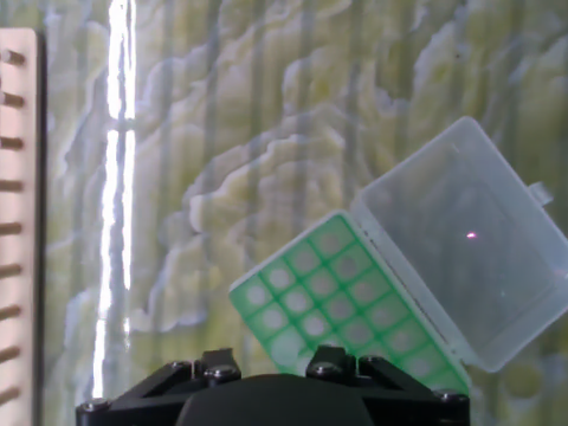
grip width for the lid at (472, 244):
0.099m
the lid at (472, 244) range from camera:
0.416m
